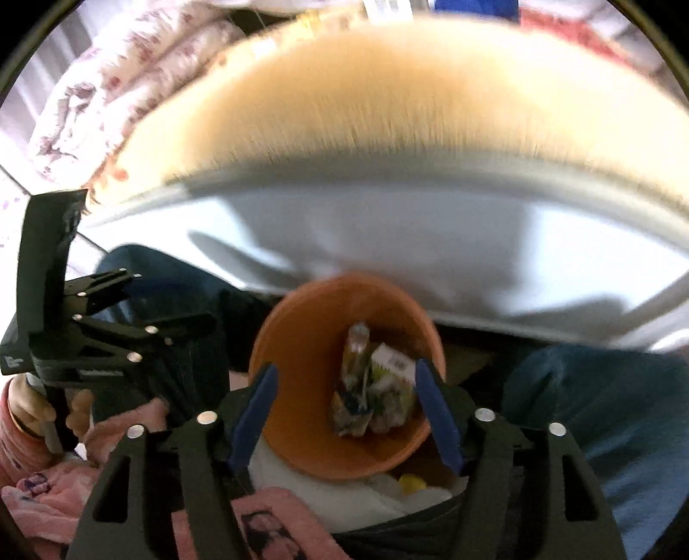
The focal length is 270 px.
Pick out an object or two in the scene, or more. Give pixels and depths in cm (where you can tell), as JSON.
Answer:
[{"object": "trash", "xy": [374, 396], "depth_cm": 41.3}, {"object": "flowered quilt", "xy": [128, 64]}]

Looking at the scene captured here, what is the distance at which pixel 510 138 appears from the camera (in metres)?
0.088

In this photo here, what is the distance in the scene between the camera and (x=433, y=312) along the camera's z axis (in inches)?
17.31

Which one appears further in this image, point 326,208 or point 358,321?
point 358,321

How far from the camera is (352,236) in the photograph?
0.877 ft

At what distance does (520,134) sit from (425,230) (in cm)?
13.6

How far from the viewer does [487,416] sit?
0.070 meters

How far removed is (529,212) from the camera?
0.143 meters

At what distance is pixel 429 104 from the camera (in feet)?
0.305

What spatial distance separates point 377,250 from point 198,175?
7.66 inches

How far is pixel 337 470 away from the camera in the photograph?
25.1cm

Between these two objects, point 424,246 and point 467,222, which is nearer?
point 467,222

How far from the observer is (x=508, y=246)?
0.639 feet

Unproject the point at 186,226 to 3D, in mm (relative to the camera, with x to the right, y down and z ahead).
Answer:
(-245, -110, 339)

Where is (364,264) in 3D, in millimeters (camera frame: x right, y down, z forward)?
(22, -42, 330)

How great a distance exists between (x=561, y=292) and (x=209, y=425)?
34.0 centimetres

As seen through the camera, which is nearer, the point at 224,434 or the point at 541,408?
the point at 224,434

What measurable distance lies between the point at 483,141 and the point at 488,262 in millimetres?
163
